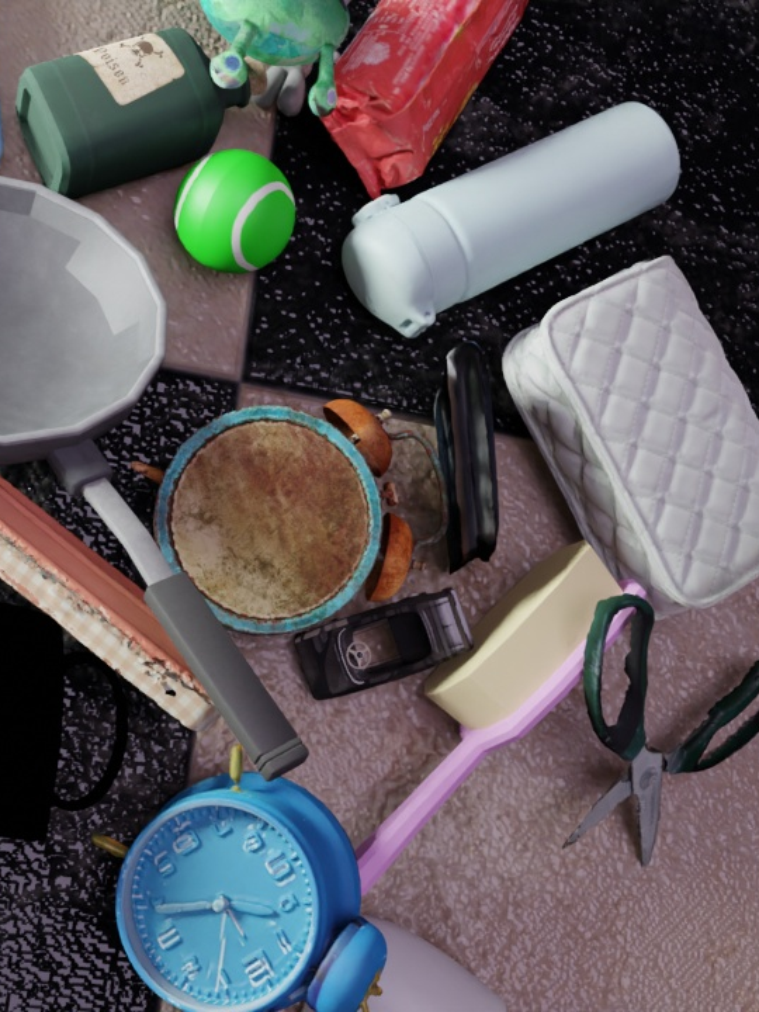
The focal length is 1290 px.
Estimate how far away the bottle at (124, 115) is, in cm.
69.1
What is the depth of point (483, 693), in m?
0.66
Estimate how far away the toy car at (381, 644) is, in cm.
68.5
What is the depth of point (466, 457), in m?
0.69
